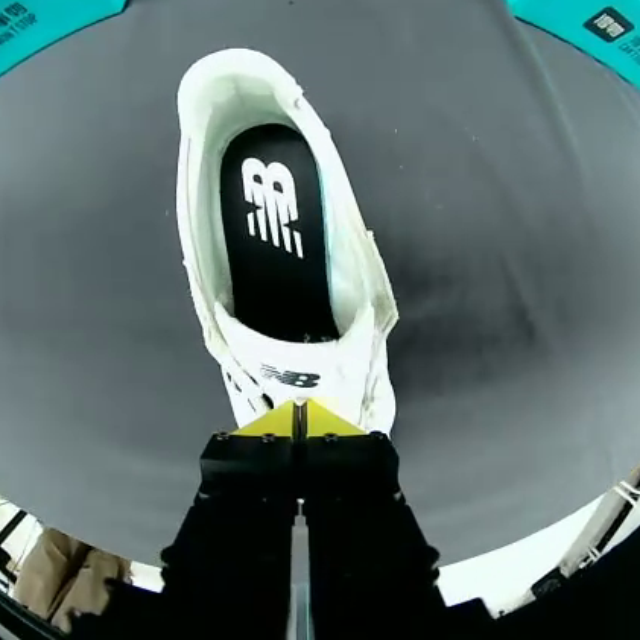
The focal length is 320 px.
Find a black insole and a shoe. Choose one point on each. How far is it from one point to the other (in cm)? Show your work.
Black insole: at (269, 172), depth: about 17.0 cm
Shoe: at (286, 271), depth: about 18.3 cm
Offset across the image: about 5.6 cm
Depth offset = 18.3 - 17.0 = 1.3 cm
Straight-line distance = sqrt(offset across the image^2 + depth offset^2) = sqrt(5.6^2 + 1.3^2) = 5.7 cm
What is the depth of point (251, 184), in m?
0.172
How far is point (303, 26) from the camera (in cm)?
19.6
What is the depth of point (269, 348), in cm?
11.9
